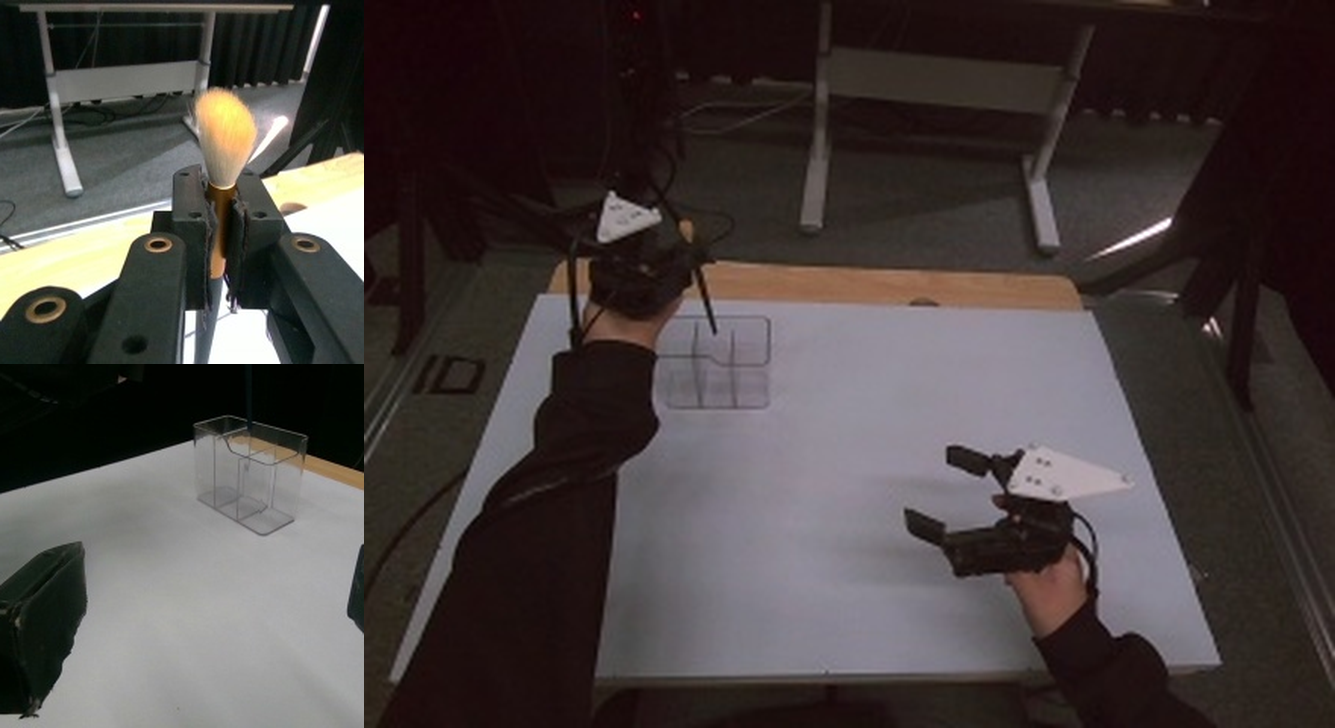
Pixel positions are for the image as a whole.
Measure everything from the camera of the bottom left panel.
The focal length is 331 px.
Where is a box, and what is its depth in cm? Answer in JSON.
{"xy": [251, 473], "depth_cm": 34.7}
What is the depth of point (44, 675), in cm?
7.3
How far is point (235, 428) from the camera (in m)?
0.41
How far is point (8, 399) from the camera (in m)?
0.26
